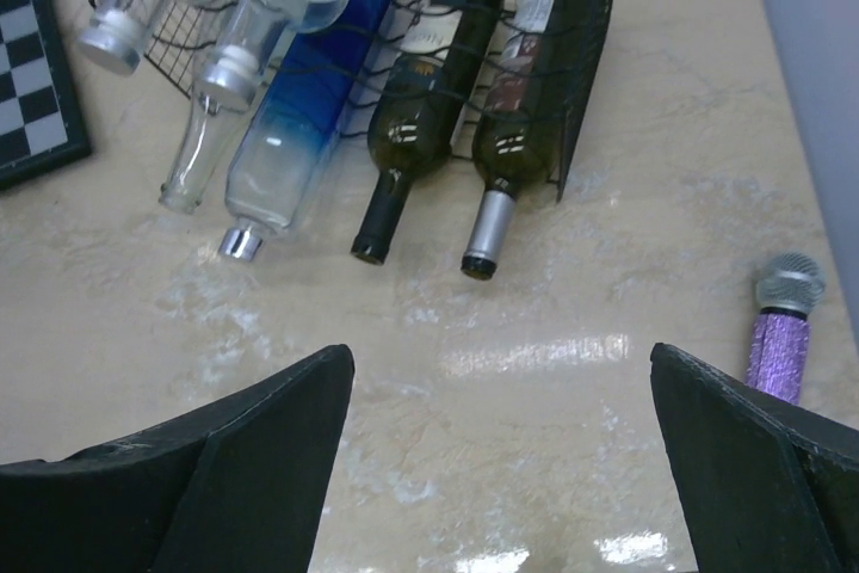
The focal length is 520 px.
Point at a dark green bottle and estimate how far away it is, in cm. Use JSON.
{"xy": [517, 140], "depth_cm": 42.2}
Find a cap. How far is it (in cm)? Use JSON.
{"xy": [239, 245], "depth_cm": 41.0}
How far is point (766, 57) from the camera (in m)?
0.514
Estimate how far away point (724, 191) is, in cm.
48.1
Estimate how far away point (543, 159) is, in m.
0.427
